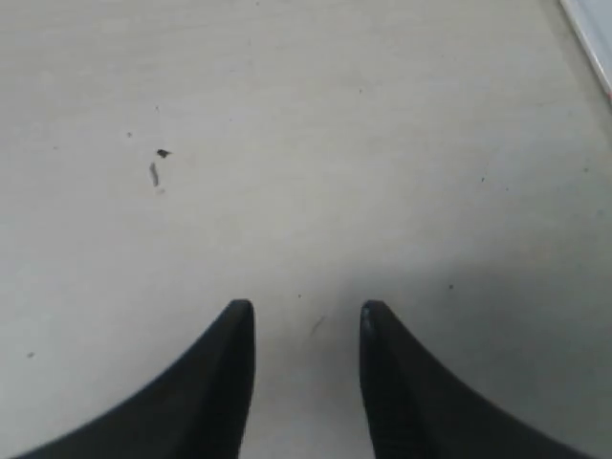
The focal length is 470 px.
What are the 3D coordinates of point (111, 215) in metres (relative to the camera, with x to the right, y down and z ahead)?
(-0.067, 0.003, 0.164)

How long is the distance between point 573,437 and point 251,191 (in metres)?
0.151

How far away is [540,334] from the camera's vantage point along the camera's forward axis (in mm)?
183

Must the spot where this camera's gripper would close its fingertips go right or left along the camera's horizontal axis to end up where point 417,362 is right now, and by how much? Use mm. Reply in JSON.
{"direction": "right", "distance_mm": 19}

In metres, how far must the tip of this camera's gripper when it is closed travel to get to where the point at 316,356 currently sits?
0.052

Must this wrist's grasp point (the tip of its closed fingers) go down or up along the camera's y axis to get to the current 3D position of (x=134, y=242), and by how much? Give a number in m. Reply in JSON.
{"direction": "up", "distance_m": 0.020}

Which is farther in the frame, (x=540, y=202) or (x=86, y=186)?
(x=540, y=202)

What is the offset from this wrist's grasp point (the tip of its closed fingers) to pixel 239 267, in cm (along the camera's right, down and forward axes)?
(-2.5, -1.1, 4.8)

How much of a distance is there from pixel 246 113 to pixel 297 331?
0.083m

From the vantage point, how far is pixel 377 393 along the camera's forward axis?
0.313 feet

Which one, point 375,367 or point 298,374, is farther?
point 298,374

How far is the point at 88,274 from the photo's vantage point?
0.159 meters

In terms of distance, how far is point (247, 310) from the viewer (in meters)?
0.107

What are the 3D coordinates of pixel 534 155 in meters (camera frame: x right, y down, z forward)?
(0.095, -0.022, 0.196)

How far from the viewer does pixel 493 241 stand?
18.6 cm

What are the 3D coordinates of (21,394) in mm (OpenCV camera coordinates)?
(-89, 59, 150)

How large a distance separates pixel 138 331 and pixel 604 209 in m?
0.188

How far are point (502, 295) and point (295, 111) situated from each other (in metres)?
0.107

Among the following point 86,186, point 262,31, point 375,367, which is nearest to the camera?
point 375,367

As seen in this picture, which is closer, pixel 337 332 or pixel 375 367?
pixel 375 367

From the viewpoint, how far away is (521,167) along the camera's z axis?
0.636 feet

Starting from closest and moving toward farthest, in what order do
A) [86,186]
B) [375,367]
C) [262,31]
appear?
[375,367] < [86,186] < [262,31]

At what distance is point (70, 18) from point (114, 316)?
0.357 feet

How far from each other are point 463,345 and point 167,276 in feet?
0.364

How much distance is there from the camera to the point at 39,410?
0.492 ft

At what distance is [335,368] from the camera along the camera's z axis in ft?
0.549

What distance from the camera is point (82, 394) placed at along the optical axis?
0.153m
